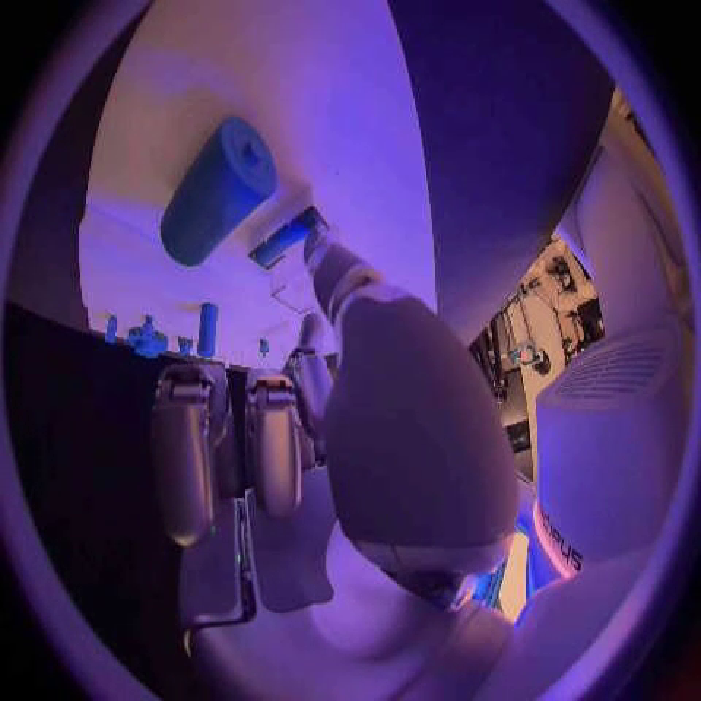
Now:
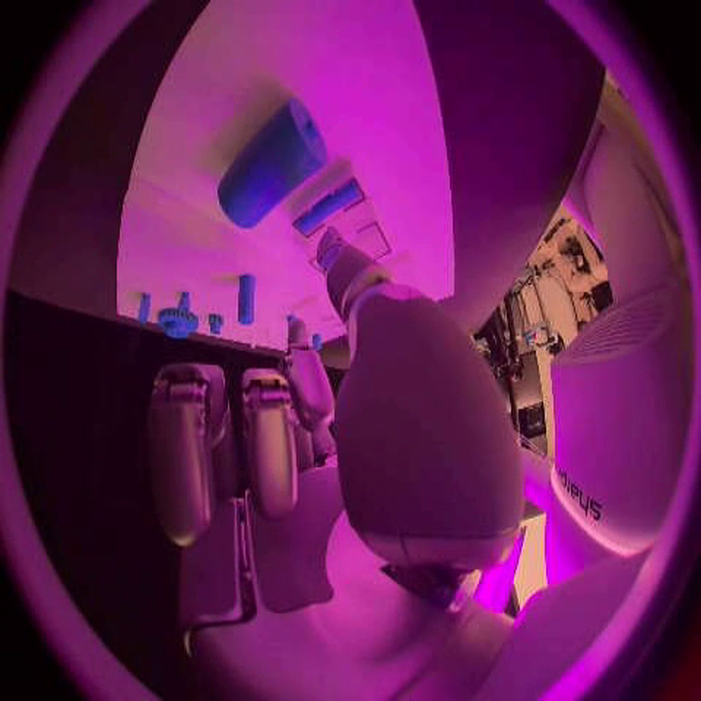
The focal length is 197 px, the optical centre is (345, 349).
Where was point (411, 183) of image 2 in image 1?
[384, 209]
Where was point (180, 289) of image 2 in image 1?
[144, 313]
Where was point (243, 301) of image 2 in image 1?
[204, 330]
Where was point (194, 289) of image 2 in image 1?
[158, 314]
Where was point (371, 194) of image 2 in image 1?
[337, 224]
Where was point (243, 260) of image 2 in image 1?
[204, 288]
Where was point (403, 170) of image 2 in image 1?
[375, 195]
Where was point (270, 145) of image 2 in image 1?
[203, 178]
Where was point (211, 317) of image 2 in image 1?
[179, 339]
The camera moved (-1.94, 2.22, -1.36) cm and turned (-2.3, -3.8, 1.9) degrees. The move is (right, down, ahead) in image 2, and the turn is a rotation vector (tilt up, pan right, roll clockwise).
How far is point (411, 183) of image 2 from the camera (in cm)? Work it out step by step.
Same point in image 1: (384, 209)
Lens distortion: too large to triangulate
Estimated depth ~ 12.7 cm
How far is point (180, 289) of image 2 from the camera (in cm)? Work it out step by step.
Same point in image 1: (144, 313)
Lens distortion: too large to triangulate
Estimated depth ~ 16.3 cm
